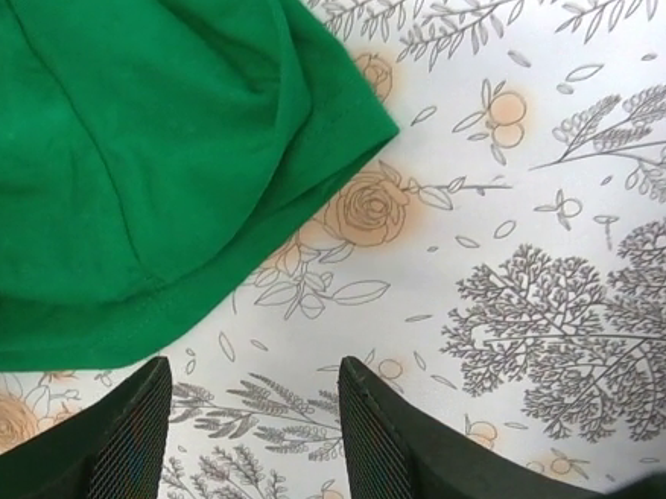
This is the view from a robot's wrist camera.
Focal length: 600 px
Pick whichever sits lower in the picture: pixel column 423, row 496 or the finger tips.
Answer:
Pixel column 423, row 496.
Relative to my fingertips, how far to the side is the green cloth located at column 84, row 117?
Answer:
2.3 in to the left.
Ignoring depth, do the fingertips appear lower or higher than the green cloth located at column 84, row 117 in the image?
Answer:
Lower.
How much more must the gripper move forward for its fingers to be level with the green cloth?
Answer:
Approximately 3.6 in.
